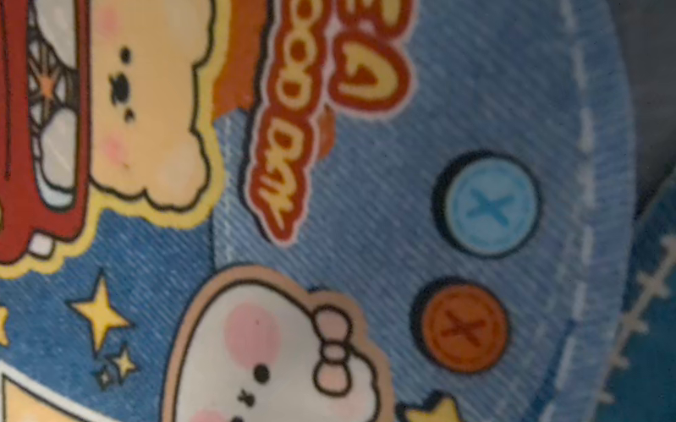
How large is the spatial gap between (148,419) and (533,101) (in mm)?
89

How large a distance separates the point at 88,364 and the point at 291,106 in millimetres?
67

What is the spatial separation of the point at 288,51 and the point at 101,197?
0.151 feet

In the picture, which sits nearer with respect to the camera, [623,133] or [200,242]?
[623,133]

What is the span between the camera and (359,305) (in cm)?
9.3

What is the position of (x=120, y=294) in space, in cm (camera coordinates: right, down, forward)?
(-4.4, 1.6, 11.0)

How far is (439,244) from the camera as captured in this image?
8.8cm

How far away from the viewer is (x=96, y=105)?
106mm

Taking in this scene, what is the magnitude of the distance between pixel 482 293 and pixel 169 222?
0.056 m

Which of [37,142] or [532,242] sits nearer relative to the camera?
[532,242]

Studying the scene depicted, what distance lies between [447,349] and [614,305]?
0.024 m

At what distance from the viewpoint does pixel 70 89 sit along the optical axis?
0.354 feet

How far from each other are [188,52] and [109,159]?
25 millimetres

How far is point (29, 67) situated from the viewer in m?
0.111

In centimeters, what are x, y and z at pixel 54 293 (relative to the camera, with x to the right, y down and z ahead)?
(-6.0, 1.6, 11.6)

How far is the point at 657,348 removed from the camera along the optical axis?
0.079m

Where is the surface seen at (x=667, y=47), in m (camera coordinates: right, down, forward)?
(0.040, -0.018, 0.077)

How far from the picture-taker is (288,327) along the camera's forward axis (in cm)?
9.8

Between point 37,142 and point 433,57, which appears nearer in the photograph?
point 433,57

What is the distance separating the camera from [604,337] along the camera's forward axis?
81 mm

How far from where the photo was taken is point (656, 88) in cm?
7.7
